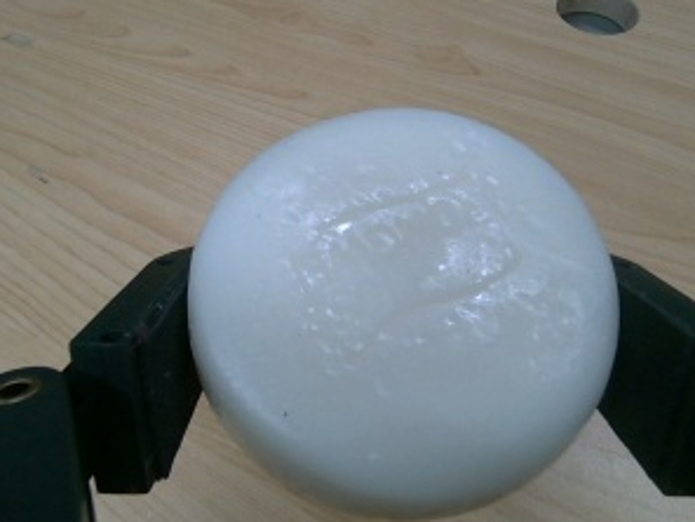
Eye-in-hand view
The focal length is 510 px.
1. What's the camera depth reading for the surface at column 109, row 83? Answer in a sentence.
The depth is 0.300 metres.
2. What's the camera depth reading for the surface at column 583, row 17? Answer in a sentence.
The depth is 0.334 metres.
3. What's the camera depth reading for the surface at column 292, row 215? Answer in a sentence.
The depth is 0.078 metres.
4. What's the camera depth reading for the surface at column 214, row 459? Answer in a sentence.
The depth is 0.188 metres.
